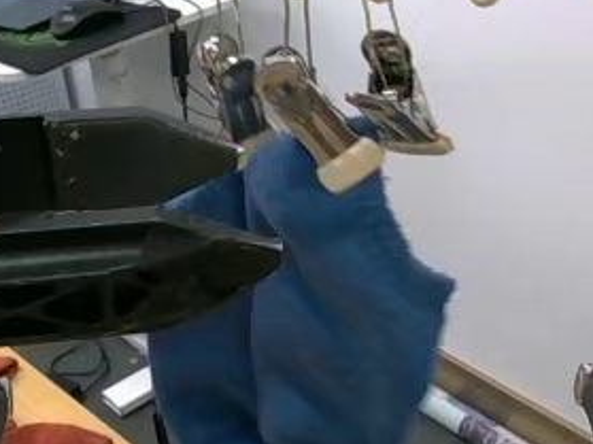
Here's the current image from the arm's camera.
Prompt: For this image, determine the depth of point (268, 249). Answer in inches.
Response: Around 7.0 in.

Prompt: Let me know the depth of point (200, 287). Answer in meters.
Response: Roughly 0.171 m from the viewpoint.

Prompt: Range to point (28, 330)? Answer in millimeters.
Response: Looks like 166 mm.

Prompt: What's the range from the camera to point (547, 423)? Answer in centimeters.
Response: About 118.1 cm.

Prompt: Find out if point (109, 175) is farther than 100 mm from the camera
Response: Yes

